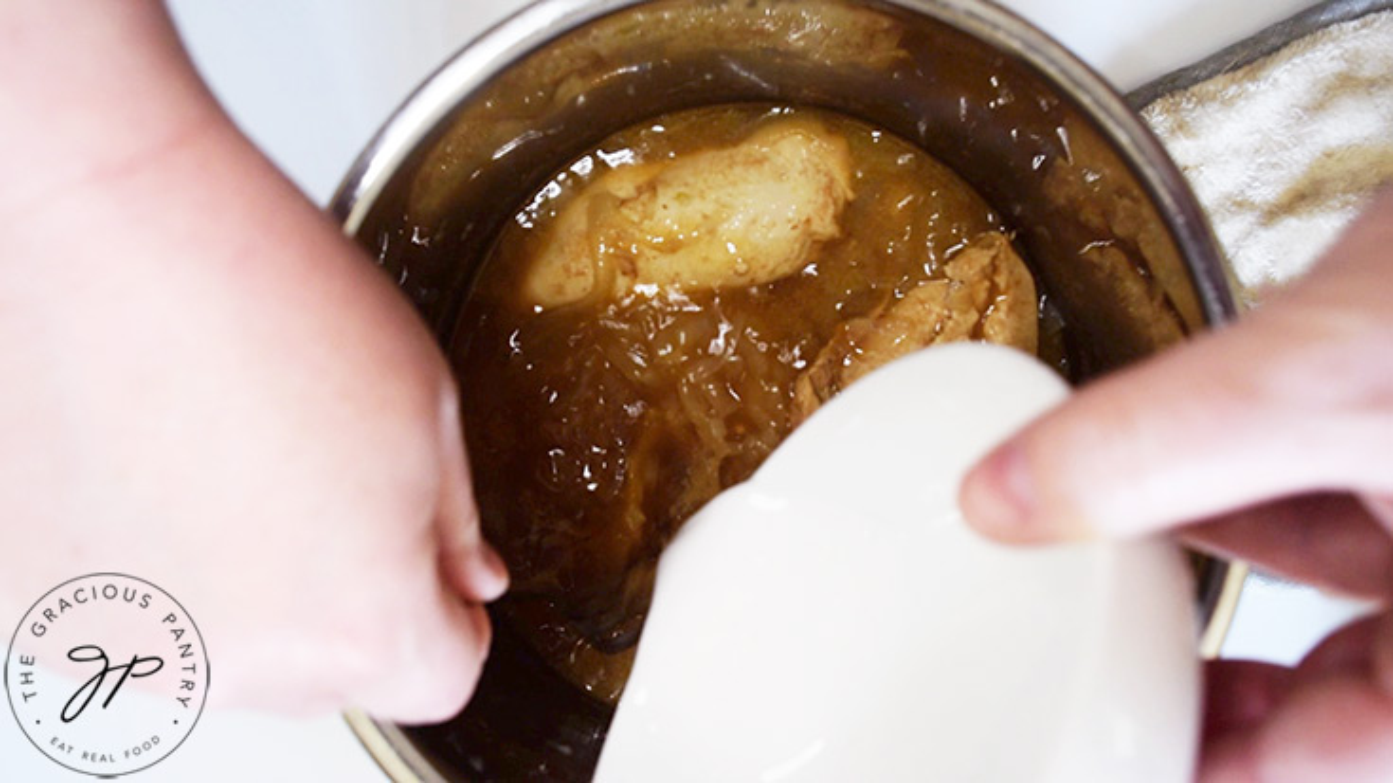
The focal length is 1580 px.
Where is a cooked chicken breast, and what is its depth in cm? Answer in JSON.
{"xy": [698, 218], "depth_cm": 53.3}
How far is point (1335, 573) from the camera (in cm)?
41.3
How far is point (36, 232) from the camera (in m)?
0.38
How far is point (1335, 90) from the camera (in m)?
0.58
